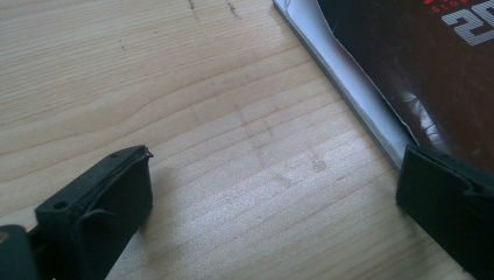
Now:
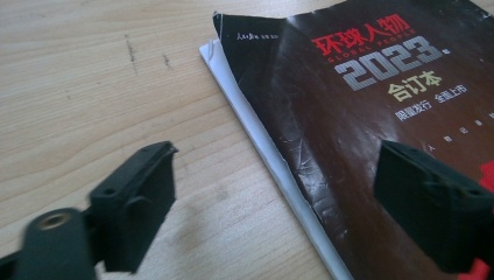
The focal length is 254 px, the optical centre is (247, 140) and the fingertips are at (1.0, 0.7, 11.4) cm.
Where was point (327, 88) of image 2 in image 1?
[437, 41]
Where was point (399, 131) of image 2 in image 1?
out of view
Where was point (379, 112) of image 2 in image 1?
out of view
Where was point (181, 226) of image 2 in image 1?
[272, 201]
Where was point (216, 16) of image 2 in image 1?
out of view
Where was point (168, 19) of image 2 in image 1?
out of view
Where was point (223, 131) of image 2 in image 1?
[310, 90]
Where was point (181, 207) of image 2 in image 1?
[270, 177]
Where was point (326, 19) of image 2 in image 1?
out of view
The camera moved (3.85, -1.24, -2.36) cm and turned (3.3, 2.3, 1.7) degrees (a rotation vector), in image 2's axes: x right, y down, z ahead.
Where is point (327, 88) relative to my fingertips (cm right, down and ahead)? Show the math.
Match in image 1: (437, 41)
Lens distortion: small
Corrected for the turn = (437, 41) rotated by (-3.3, -2.3, -1.7) degrees = (415, 55)
Shift in x = 415 - 327 = 88 px
Pixels from centre = 415 - 247 = 168 px
Depth = (focal length × move right - pixels from centre × move ahead) / shift = (254 × 3.85 - 168 × (-2.36)) / 88 = (977.9 - (-396.48)) / 88 = 1374.38 / 88 = 15.6 cm
Right of the camera = (x - centre x) × depth / focal length = (327 - 247) × 15.6 / 254 = 4.9 cm
Down from the camera = (y - centre y) × depth / focal length = (88 - 140) × 15.6 / 254 = -3.2 cm
Offset = (right, down, depth) - fingertips = (4.9, -3.2, 15.6) - (1.0, 0.7, 11.4) = (3.9, -3.9, 4.2) cm
Would the fingertips close on that exact spot? no
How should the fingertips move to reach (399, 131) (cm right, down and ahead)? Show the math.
Match in image 1: out of view, so can't triangulate
Depth ≈ 13.9 cm
Right of the camera = (x - centre x) × depth / focal length = (399 - 247) × 13.9 / 254 = 8.3 cm
Down from the camera = (y - centre y) × depth / focal length = (131 - 140) × 13.9 / 254 = -0.5 cm
Offset = (right, down, depth) - fingertips = (8.3, -0.5, 13.9) - (1.0, 0.7, 11.4) = (7.3, -1.2, 2.5) cm
Would the fingertips close on that exact spot? no
